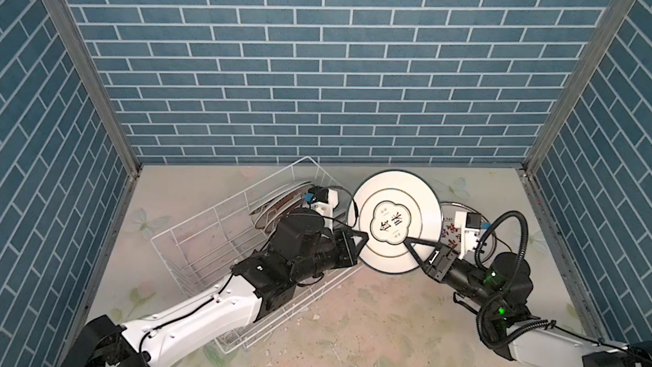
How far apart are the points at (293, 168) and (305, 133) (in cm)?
14.6
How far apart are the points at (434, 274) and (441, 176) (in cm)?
53.6
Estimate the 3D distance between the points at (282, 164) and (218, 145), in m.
0.196
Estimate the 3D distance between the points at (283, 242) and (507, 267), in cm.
36.1
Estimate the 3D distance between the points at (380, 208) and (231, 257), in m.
0.409
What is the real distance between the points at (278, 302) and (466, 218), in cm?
38.8
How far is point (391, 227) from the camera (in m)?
0.807
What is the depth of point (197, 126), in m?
1.169
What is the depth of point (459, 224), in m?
0.774
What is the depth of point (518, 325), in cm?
65.6
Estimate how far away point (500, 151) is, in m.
1.239
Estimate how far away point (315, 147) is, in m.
1.229
